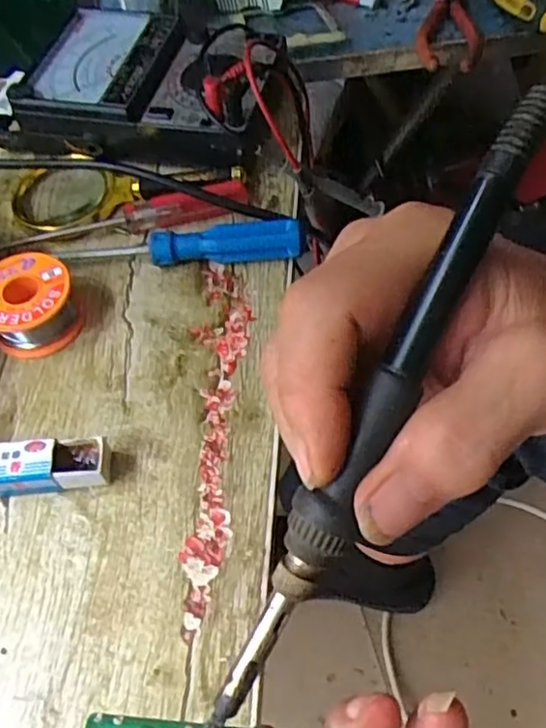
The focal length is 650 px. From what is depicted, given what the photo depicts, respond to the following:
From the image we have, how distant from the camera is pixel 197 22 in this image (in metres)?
0.59

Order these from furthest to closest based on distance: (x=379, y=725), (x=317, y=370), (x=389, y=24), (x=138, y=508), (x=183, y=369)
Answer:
(x=389, y=24), (x=183, y=369), (x=138, y=508), (x=379, y=725), (x=317, y=370)

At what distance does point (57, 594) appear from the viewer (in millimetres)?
297

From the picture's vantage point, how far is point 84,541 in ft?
1.01

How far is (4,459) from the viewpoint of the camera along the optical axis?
0.31m

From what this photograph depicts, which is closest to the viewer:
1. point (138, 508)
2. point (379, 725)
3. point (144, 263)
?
point (379, 725)

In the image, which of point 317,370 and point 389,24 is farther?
point 389,24

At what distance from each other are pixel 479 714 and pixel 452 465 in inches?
24.41

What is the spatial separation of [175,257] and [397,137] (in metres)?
0.56

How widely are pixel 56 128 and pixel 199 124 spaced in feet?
0.33

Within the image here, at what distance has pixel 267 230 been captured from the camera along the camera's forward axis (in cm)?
38.0

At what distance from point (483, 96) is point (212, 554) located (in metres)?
0.69

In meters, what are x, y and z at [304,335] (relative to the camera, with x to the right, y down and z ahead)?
(0.008, -0.007, 0.168)

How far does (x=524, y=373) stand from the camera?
6.73 inches

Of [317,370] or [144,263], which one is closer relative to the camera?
[317,370]

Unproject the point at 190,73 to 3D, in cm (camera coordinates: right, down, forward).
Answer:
(-5.5, -19.6, 43.8)

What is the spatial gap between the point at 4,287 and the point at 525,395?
29.5 cm

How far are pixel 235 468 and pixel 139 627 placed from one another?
8.4 centimetres

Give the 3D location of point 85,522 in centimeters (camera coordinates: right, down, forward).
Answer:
(-9.1, 7.7, 31.4)

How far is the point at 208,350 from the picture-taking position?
0.36m

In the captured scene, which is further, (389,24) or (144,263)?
(389,24)

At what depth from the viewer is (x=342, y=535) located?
0.18 metres

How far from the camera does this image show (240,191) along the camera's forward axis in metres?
0.41
